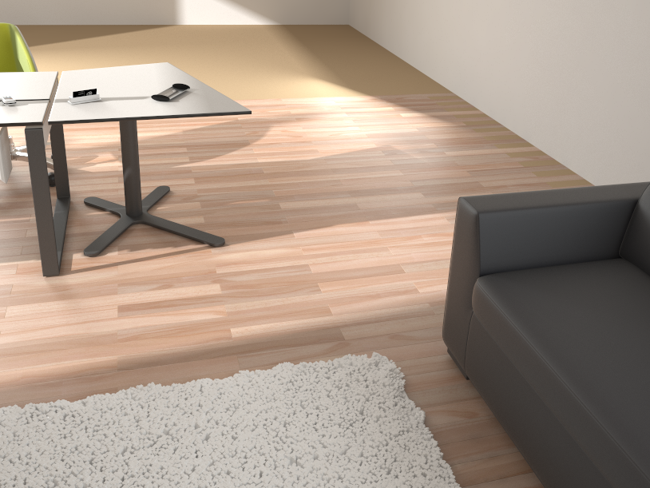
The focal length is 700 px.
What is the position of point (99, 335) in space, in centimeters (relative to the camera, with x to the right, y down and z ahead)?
(-84, 34, 273)

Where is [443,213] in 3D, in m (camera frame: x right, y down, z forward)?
(0.64, -0.16, 3.79)

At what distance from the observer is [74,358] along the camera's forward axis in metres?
2.61

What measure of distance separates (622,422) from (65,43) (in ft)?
22.2

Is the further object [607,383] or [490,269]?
[490,269]

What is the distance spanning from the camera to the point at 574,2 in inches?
165

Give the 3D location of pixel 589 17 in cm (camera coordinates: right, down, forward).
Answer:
(160, -136, 407)

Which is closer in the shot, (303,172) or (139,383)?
(139,383)

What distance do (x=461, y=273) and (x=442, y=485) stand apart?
0.69 meters

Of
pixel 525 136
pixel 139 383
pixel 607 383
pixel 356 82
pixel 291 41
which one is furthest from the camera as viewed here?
pixel 291 41

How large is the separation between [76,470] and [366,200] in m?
2.20

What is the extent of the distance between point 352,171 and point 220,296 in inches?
61.7

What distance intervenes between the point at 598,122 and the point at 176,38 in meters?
4.91

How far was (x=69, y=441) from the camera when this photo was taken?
7.23ft

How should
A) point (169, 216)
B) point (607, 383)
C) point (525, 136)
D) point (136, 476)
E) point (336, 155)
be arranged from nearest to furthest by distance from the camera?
point (607, 383)
point (136, 476)
point (169, 216)
point (336, 155)
point (525, 136)

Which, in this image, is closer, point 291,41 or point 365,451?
point 365,451

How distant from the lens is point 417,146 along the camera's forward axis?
472 cm

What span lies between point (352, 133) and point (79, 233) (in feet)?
6.99

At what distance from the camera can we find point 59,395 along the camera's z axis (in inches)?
95.8

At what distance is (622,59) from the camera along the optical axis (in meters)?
3.84

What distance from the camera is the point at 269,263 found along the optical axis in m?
3.25

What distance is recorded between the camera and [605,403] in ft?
5.74

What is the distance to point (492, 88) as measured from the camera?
532cm
